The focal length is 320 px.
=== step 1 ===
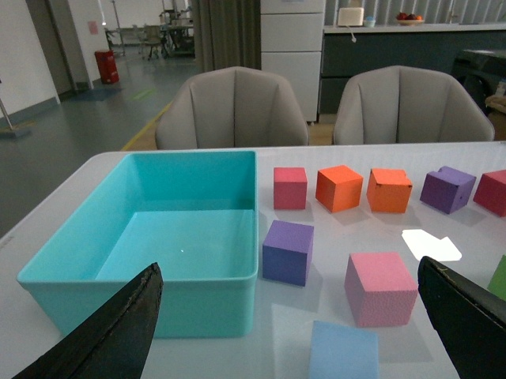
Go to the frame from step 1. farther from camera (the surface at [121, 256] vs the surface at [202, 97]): the surface at [202, 97]
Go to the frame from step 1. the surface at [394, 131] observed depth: 104.3 cm
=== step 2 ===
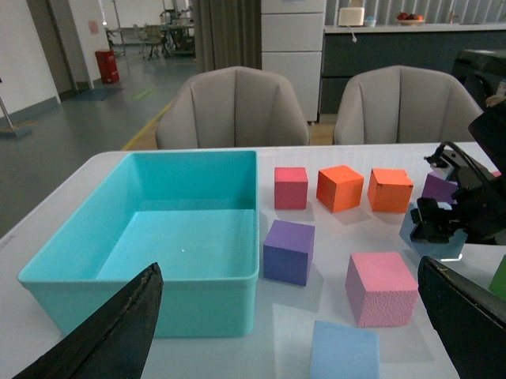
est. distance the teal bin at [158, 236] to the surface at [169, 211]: 7.1 cm
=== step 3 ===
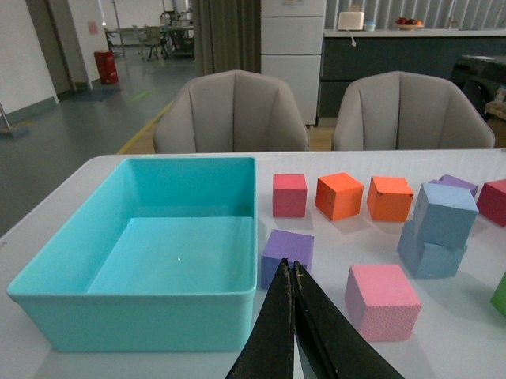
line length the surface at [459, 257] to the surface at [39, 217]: 69.5 cm
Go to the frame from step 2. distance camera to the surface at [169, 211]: 57.6 cm
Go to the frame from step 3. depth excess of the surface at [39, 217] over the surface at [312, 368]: 51.1 cm
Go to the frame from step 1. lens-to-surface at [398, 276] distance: 34.4 cm
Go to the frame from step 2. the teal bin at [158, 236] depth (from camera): 51.5 cm
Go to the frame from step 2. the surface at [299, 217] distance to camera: 55.9 cm
